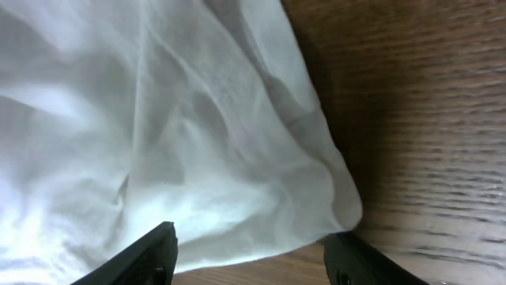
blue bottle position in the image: Not in frame.
